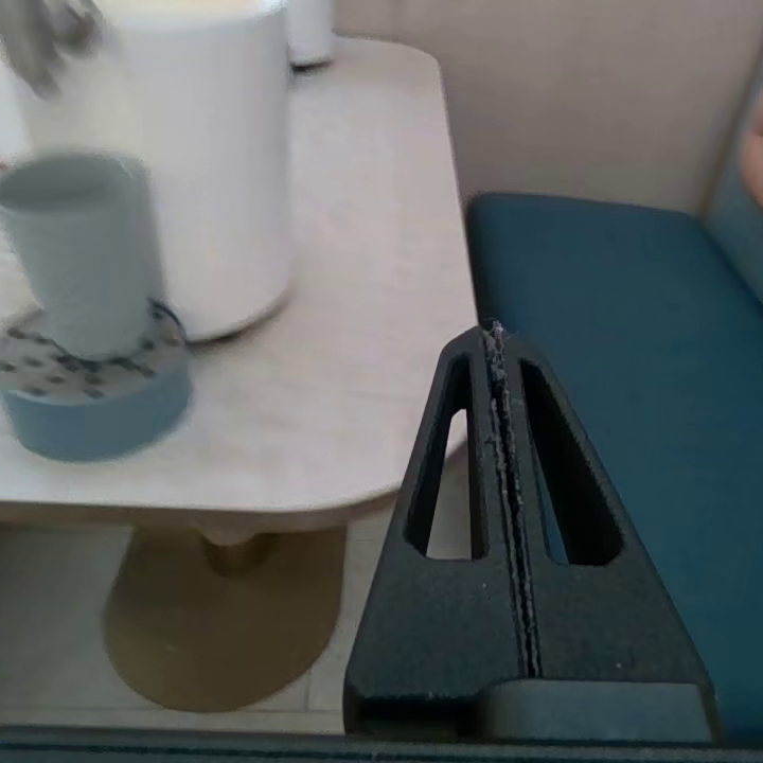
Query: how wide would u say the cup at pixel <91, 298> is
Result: For the cup at pixel <91, 298>, the width is 7.9 centimetres.
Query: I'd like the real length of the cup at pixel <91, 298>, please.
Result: The maximum extent of the cup at pixel <91, 298> is roughly 12.8 centimetres.
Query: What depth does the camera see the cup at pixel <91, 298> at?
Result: The image puts the cup at pixel <91, 298> at a depth of 41.2 centimetres.
